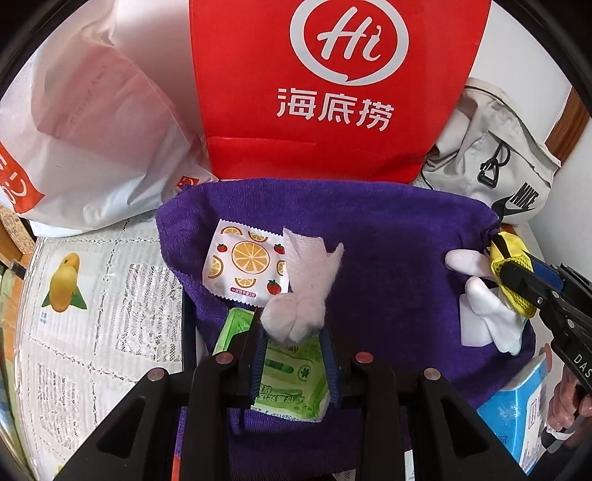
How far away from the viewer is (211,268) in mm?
149

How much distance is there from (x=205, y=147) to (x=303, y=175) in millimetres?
106

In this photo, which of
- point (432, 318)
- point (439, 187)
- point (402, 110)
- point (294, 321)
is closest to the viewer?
point (294, 321)

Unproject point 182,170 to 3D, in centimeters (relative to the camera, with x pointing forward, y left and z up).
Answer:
(19.1, 10.6, 8.4)

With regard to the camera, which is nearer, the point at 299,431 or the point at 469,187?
the point at 299,431

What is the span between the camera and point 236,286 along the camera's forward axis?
0.496 ft

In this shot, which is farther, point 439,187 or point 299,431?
point 439,187

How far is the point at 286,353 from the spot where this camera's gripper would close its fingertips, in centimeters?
2.3

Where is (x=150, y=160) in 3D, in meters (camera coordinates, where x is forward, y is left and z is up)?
(0.152, 0.119, 0.081)

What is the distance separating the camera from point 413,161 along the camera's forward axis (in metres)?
0.20

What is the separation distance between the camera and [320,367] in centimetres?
11.8

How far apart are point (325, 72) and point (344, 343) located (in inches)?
6.81

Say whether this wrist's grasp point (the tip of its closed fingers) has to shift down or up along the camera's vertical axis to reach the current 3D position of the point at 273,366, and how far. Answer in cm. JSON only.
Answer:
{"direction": "down", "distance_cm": 2.4}

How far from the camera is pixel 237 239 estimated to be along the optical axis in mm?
167

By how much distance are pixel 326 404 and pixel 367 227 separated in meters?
0.15

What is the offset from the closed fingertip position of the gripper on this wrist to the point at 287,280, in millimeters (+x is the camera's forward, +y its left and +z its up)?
(42, 3, 17)

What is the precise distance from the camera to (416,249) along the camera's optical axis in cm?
20.0

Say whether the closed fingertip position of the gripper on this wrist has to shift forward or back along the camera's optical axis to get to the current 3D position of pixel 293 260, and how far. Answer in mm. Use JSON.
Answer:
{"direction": "forward", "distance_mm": 20}

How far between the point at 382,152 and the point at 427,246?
0.345 feet

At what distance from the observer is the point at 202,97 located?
0.14m

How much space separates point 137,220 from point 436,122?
301 mm

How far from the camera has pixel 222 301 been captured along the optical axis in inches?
5.83

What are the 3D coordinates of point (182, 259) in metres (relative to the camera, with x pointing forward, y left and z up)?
(0.131, 0.069, -0.002)

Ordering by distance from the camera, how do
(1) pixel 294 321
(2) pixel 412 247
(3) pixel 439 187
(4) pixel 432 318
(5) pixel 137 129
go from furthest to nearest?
1. (3) pixel 439 187
2. (2) pixel 412 247
3. (4) pixel 432 318
4. (5) pixel 137 129
5. (1) pixel 294 321

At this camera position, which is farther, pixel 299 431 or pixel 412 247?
pixel 412 247

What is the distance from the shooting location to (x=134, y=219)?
0.18m

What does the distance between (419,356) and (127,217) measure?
281mm
